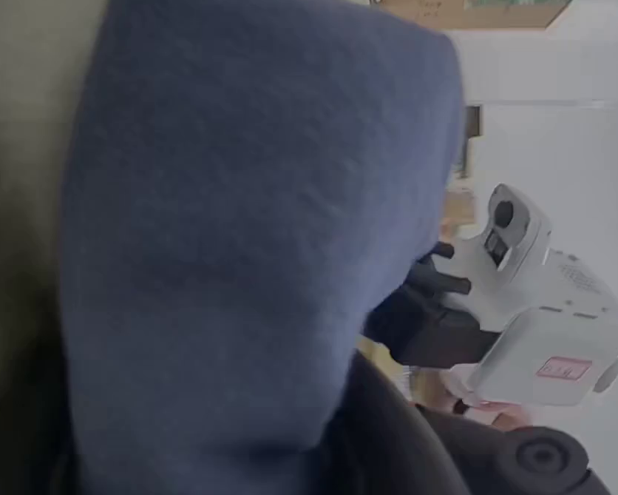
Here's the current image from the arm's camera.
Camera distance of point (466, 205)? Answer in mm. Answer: 3120mm.
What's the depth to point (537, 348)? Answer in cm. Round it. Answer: 22cm.
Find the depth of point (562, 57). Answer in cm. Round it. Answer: 269cm.
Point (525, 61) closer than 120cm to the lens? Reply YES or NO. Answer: NO.
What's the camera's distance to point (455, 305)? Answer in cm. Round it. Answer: 22cm.
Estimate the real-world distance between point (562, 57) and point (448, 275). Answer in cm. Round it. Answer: 339cm.
